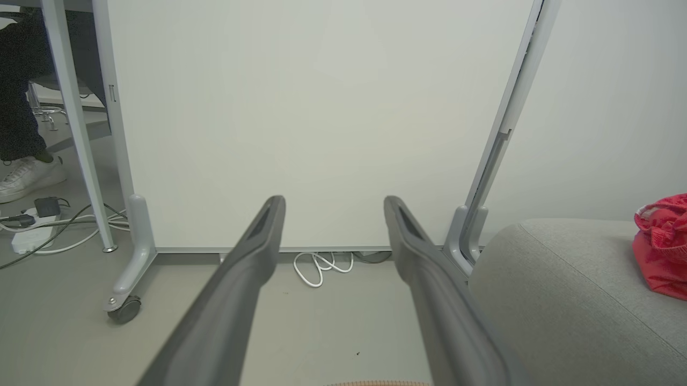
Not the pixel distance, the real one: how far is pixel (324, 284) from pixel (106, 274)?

0.624 m

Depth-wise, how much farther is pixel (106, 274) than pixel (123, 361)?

0.198 m

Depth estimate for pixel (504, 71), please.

0.697 m

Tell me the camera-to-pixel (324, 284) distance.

0.792 m

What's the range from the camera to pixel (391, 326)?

0.689 m

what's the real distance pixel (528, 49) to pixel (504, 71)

0.087 m

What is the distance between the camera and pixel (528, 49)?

0.691 m

